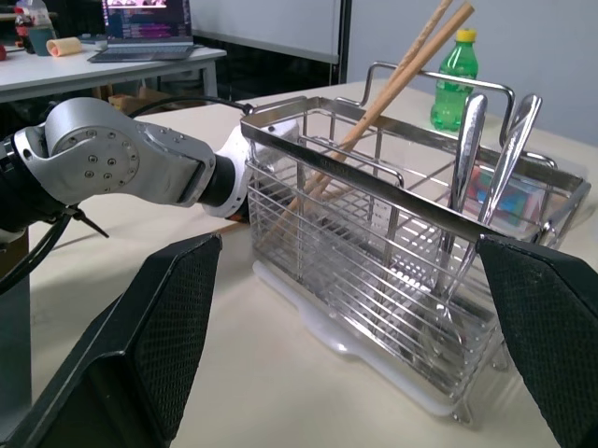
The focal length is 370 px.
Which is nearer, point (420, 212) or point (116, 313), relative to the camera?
point (116, 313)

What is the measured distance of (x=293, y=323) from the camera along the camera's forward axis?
0.963ft

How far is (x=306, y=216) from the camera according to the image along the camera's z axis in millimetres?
257

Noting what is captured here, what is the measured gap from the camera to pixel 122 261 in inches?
13.48

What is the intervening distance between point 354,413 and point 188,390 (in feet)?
0.618

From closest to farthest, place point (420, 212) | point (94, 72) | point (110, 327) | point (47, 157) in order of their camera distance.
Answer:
1. point (110, 327)
2. point (420, 212)
3. point (47, 157)
4. point (94, 72)

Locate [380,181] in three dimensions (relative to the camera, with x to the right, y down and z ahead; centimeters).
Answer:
(4.2, -2.1, 18.3)

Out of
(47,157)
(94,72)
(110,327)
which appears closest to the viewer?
(110,327)

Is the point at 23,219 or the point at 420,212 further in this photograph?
the point at 23,219

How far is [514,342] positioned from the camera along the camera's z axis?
0.271 feet

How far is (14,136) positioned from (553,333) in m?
0.298

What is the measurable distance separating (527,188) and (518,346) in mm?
155

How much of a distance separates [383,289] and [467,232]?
0.245 ft

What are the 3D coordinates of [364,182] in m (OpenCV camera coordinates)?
(0.036, -0.022, 0.192)

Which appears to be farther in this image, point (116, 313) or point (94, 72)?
point (94, 72)

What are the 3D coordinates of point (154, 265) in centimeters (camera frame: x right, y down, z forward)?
(-2.8, 0.8, 7.4)

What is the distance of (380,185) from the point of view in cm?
18.4

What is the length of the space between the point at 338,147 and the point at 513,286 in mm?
203

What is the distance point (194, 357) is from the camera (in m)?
0.079

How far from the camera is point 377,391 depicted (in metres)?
0.245

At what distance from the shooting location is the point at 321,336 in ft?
0.913

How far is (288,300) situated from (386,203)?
0.152m

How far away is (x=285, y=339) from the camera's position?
0.924ft
